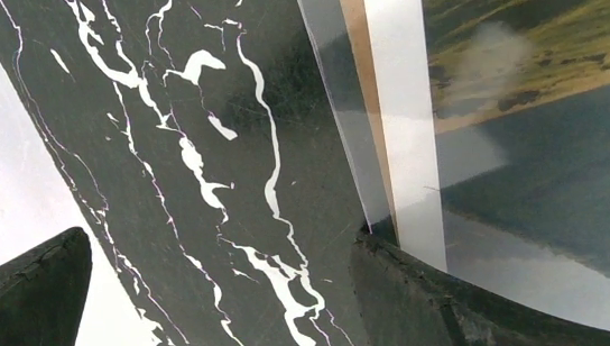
depth of the spot at column 96, row 34:
152 mm
depth of the spot at column 335, row 152:
140 mm
depth of the spot at column 482, row 239:
133 mm
depth of the spot at column 261, row 293:
186 mm
depth of the spot at column 347, row 329:
177 mm
depth of the spot at column 510, row 203:
125 mm
the spot at column 267, row 272 distance from lens:
178 mm
